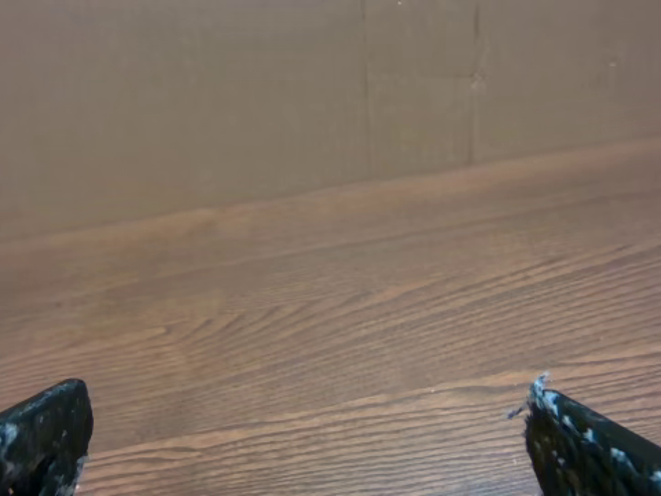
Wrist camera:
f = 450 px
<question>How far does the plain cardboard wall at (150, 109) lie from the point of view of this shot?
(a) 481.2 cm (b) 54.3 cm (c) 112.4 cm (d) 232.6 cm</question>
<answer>b</answer>
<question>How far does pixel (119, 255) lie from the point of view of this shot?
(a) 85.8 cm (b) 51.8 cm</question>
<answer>b</answer>
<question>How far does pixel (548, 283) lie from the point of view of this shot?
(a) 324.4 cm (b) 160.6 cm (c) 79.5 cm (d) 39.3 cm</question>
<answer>d</answer>
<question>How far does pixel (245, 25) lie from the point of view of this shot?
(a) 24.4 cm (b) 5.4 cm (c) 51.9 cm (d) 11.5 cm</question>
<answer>c</answer>
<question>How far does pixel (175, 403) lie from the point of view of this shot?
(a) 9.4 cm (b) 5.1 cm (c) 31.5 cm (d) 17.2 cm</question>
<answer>c</answer>
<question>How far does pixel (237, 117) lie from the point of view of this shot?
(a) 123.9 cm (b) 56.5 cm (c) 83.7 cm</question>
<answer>b</answer>
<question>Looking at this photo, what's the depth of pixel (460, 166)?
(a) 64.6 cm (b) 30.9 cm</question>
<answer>a</answer>
